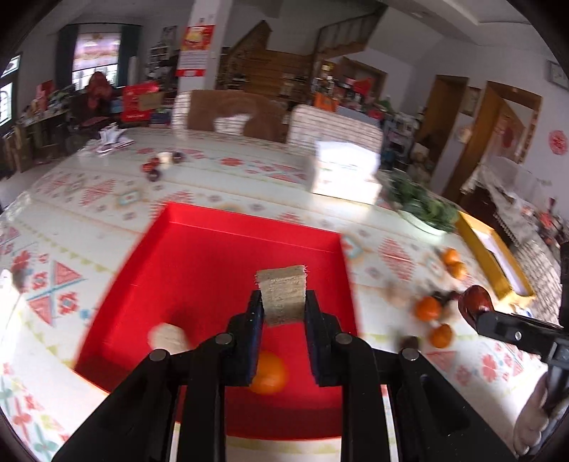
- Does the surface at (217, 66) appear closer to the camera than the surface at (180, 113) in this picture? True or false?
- False.
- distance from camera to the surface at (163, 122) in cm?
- 192.4 cm.
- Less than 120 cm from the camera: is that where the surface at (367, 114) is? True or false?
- False.
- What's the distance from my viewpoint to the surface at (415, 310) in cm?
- 24.8 cm.
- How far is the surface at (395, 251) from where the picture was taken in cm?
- 33.6 cm.
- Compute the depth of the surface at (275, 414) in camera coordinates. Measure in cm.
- 13.3 cm.
